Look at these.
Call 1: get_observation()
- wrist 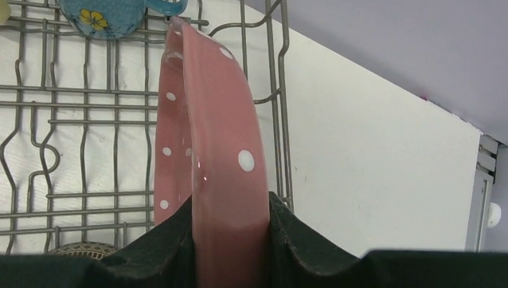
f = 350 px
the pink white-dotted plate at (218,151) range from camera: 0.10 metres
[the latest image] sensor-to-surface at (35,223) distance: 0.30 metres
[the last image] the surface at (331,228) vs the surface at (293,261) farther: the surface at (331,228)
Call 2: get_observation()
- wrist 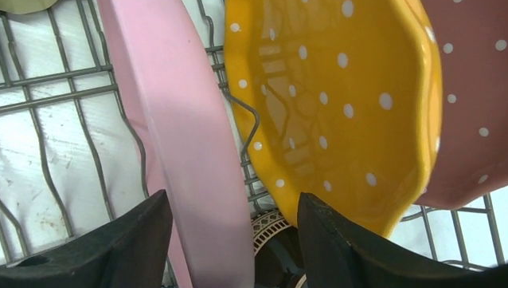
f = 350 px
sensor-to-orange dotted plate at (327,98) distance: 0.20 metres
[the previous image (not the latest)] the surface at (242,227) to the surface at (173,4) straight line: 0.30 metres
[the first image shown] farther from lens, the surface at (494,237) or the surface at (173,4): the surface at (494,237)
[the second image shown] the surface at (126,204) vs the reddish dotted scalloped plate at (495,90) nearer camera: the reddish dotted scalloped plate at (495,90)
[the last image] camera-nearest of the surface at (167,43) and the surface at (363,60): the surface at (167,43)
